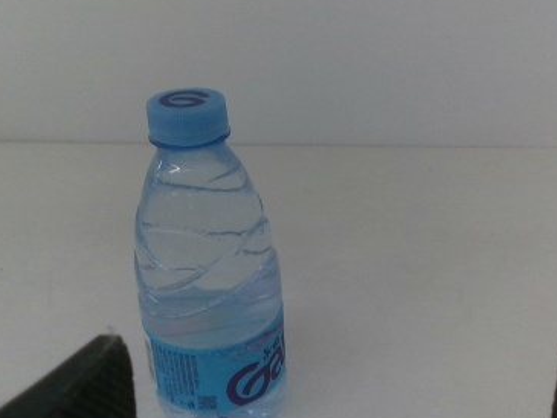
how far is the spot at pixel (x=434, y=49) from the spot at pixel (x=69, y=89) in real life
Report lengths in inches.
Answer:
About 13.1 in.
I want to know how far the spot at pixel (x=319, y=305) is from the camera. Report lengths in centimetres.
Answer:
About 42.7 cm.
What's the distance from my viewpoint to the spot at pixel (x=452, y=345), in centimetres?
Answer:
About 39.0 cm.
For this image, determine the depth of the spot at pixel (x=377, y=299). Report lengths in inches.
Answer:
About 17.0 in.
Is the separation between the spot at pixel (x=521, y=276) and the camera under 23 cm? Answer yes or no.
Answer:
No.
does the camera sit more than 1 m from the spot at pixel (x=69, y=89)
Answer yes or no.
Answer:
No.
